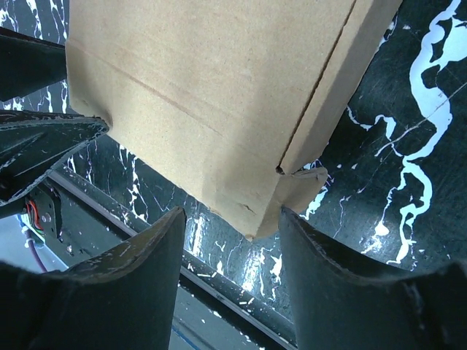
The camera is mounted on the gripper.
Operator: Q: lateral offset of the smaller chunky cardboard box at [228, 94] from the end effector's fingertips. Answer in centimetres. Return JSON. Count right as positive.
Robot: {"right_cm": -0.2}
Operator: How far must I push the gripper forward so the fingertips line up with the smaller chunky cardboard box at [228, 94] in centimetres? Return JSON.
Robot: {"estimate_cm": 3.3}
